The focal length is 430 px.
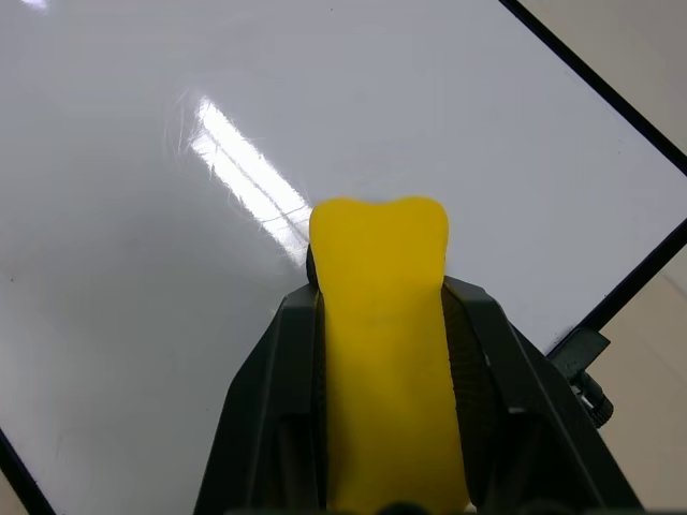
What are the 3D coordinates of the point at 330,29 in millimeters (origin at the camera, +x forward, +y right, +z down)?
(127, -2, -69)

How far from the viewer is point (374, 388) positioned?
0.08 m

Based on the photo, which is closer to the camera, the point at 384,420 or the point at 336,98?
the point at 384,420

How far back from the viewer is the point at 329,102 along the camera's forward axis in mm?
122

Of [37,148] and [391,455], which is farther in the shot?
[37,148]

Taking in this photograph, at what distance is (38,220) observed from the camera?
106mm

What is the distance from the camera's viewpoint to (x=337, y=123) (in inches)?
4.76

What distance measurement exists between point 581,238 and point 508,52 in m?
0.06

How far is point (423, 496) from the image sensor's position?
0.254 ft

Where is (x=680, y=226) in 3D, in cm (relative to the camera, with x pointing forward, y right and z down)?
(11.9, 9.7, -0.9)

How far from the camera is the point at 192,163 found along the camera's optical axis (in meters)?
0.11

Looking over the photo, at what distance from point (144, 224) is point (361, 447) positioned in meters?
0.08

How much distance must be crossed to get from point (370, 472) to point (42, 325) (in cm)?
8.3

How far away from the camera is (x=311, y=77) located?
12.3 centimetres

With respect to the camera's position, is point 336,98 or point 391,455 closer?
point 391,455

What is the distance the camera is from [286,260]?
11.1 cm

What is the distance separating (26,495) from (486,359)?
9.7cm

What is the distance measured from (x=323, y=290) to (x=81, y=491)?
0.219 feet

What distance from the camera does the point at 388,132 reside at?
0.12 meters

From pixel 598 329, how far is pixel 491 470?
0.07 metres

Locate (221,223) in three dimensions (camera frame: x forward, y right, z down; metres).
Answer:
(0.111, -0.030, -0.009)
